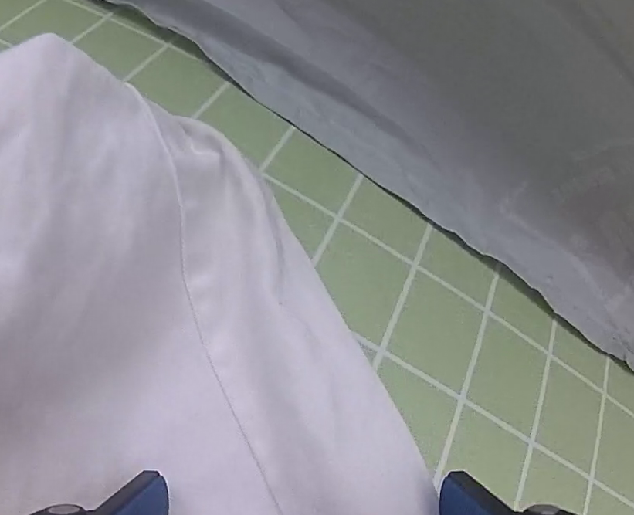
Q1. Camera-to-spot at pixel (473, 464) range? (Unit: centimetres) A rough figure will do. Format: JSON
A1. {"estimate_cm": 20}

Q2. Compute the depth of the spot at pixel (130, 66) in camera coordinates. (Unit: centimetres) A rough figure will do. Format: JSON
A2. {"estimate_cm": 25}

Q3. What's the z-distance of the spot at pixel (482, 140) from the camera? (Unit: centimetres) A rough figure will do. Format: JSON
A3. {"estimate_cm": 26}

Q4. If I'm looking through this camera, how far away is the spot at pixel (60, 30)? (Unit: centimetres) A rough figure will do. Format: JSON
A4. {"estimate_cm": 25}

